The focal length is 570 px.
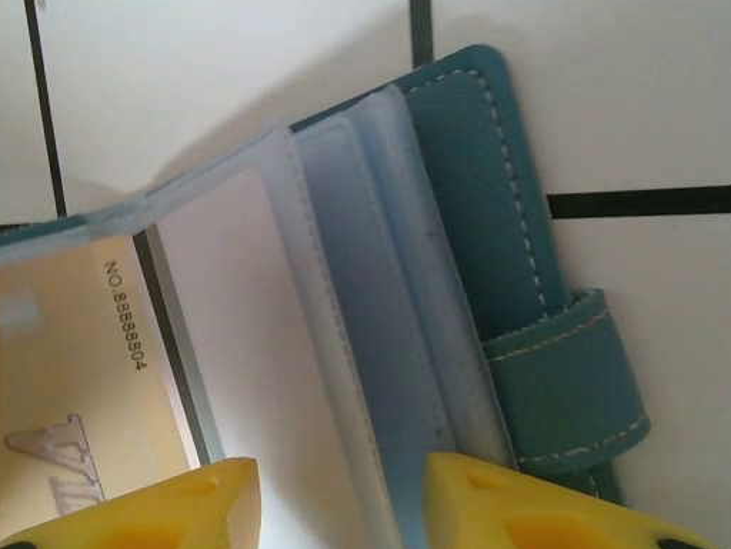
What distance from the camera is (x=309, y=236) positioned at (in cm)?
10.1

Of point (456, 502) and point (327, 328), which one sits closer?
point (456, 502)

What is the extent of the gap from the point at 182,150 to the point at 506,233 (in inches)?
2.84

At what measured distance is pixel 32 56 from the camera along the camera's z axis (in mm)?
136

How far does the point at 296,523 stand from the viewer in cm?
11.7

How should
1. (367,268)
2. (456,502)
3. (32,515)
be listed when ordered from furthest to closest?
(32,515), (367,268), (456,502)

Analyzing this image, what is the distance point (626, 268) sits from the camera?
89mm

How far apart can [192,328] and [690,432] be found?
97mm

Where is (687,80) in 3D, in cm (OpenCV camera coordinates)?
(4.5, -2.7, 8.1)

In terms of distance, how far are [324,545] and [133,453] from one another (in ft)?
0.178

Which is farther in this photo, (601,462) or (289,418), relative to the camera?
(289,418)

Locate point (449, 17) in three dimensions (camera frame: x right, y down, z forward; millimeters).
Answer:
(14, -42, 93)

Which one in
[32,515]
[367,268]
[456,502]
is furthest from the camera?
[32,515]

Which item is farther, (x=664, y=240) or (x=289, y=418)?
(x=289, y=418)

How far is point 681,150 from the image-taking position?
0.083 metres

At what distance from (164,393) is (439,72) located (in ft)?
0.313

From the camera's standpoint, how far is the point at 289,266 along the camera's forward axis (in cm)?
10.5

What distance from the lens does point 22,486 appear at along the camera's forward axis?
0.406 feet

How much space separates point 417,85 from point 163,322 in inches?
3.16

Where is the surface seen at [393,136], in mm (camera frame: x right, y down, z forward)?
(4, -22, 90)

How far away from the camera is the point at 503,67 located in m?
0.088

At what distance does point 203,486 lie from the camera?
0.078 meters

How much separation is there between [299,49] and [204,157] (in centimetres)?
3.1
